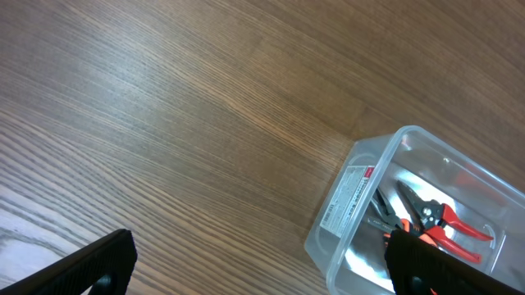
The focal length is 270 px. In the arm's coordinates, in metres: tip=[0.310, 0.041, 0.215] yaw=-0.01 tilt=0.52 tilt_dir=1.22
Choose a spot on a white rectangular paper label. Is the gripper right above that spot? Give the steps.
White rectangular paper label: pixel (356, 175)
Going straight down, the gripper lands at: (224, 181)
Offset right in the image ≈ 0.139 m
Offset up in the image ≈ 0.011 m
Image right, in the arm's axes = (cos(yaw), sin(yaw)) = (cos(-0.01), sin(-0.01)) = (1.000, -0.010)
Image up, in the arm's axes = (-sin(yaw), cos(yaw)) = (0.010, 1.000)
Move = offset right × image right + offset up × image up = 0.139 × (1.000, -0.010) + 0.011 × (0.010, 1.000) = (0.139, 0.010) m
Target = tip + move = (0.310, 0.041) + (0.139, 0.010) = (0.449, 0.051) m
Distance to move = √(0.139² + 0.010²) = 0.139 m
Lined up (within 0.02 m)? 0.139 ≥ 0.02, so no
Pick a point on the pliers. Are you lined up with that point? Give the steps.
Pliers: pixel (436, 214)
Going straight down, the gripper lands at: (224, 181)
Offset right in the image ≈ 0.287 m
Offset up in the image ≈ -0.045 m
Image right, in the arm's axes = (cos(yaw), sin(yaw)) = (cos(-0.01), sin(-0.01)) = (1.000, -0.010)
Image up, in the arm's axes = (-sin(yaw), cos(yaw)) = (0.010, 1.000)
Move = offset right × image right + offset up × image up = 0.287 × (1.000, -0.010) + (-0.045) × (0.010, 1.000) = (0.287, -0.048) m
Target = tip + move = (0.310, 0.041) + (0.287, -0.048) = (0.597, -0.007) m
Distance to move = √(0.287² + (-0.048)²) = 0.291 m
Lined up (within 0.02 m)? 0.291 ≥ 0.02, so no
